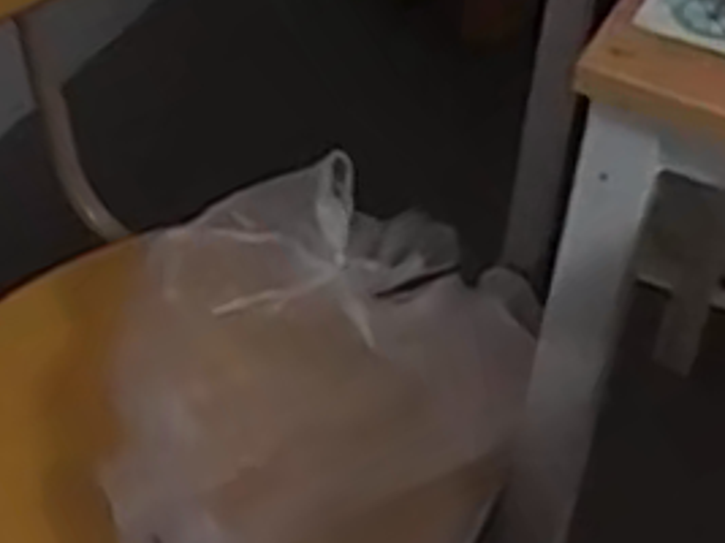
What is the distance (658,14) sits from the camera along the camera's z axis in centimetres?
75.2

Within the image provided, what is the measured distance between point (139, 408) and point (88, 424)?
0.160 ft

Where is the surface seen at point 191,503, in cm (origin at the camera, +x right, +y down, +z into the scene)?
(-9.2, 12.4, 82.8)

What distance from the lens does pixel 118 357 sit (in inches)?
35.94

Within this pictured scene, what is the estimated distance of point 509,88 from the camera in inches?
82.50

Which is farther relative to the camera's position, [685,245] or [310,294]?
[685,245]

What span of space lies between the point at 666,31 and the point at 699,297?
878 millimetres

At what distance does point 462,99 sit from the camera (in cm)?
211.1

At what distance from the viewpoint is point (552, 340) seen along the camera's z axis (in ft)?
2.84

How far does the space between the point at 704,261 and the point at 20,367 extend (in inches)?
32.95

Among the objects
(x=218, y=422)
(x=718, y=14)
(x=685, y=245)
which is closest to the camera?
(x=718, y=14)

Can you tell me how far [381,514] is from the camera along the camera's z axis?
0.90 metres

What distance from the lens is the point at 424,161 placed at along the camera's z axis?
7.104 feet

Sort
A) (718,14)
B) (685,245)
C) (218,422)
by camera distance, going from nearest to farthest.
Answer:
(718,14), (218,422), (685,245)

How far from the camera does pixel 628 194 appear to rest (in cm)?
78.0

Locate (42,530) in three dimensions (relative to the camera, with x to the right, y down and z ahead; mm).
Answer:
(-188, 152, 906)

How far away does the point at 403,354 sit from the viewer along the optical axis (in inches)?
37.77

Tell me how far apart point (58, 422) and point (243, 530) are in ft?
0.46

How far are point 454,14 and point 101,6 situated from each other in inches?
22.21

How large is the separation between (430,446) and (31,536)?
244 millimetres

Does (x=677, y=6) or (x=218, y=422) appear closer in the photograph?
(x=677, y=6)

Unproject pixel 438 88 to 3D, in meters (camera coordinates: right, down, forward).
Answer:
(0.106, -0.255, 2.092)

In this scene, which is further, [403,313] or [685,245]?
[685,245]
